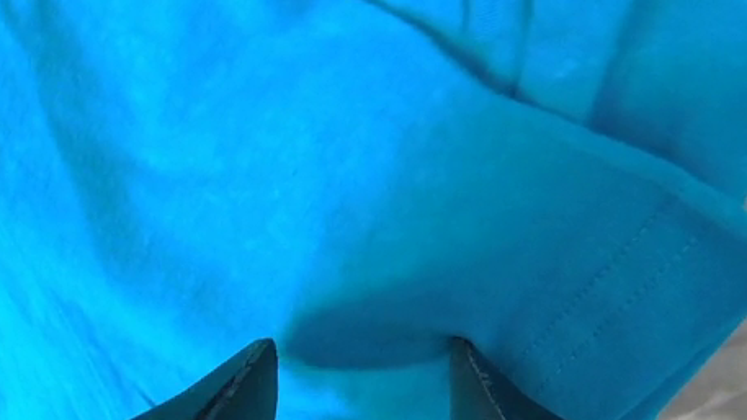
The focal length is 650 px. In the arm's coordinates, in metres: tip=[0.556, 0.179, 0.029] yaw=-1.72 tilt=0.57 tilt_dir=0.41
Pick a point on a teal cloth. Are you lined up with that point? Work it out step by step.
Teal cloth: at (174, 100)
Where the gripper would land: (365, 347)
Error right in the picture ≈ -0.047 m
Error up in the picture ≈ 0.055 m
Picture right, in the arm's axes = (cos(yaw), sin(yaw)) = (cos(-1.72), sin(-1.72)) = (-0.149, -0.989)
Picture up, in the arm's axes = (-sin(yaw), cos(yaw)) = (0.989, -0.149)
Move = error right × picture right + error up × picture up = -0.047 × (-0.149, -0.989) + 0.055 × (0.989, -0.149) = (0.061, 0.038) m
Target = tip + move = (0.556, 0.179) + (0.061, 0.038) = (0.617, 0.217) m
Length of the move = √(0.061² + 0.038²) = 0.072 m
Lined up (within 0.02 m)? 0.072 ≥ 0.02, so no
